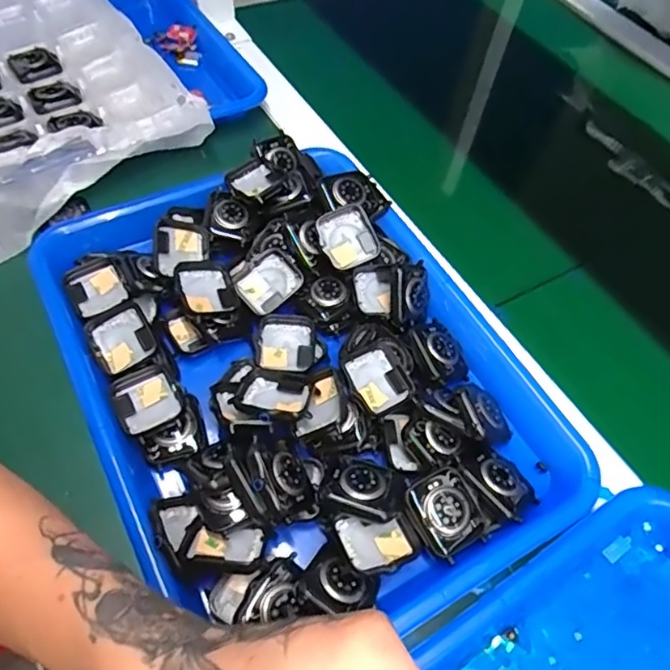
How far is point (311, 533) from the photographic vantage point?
0.329 meters

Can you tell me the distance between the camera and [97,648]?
205 mm

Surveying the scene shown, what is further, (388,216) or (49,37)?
(49,37)

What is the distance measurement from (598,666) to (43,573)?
0.271 metres

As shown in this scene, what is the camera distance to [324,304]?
38.5 centimetres

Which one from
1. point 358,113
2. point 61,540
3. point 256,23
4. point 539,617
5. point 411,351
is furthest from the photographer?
point 358,113

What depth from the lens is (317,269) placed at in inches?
15.40

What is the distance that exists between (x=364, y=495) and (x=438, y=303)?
153 mm

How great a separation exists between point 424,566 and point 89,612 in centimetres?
17.5

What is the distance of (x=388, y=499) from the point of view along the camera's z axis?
303 mm

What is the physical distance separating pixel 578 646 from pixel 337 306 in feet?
0.782

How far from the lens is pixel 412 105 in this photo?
2.895 ft

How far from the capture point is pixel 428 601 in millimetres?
282

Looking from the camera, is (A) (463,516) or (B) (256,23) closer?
(A) (463,516)

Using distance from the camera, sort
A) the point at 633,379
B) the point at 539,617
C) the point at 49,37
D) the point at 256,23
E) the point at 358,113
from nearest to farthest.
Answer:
the point at 539,617 < the point at 49,37 < the point at 256,23 < the point at 358,113 < the point at 633,379

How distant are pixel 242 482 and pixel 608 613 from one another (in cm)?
21.0

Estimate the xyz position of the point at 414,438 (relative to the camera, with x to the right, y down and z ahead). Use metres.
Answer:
(0.046, 0.060, 0.325)

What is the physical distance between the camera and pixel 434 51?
0.808 meters

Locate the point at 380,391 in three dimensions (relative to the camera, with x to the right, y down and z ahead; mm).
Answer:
(28, 35, 347)

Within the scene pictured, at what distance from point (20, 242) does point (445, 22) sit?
2.088 feet

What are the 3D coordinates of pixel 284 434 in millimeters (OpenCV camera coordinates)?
(-29, 57, 323)

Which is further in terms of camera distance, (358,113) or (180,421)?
(358,113)

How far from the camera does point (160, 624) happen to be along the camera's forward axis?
212mm
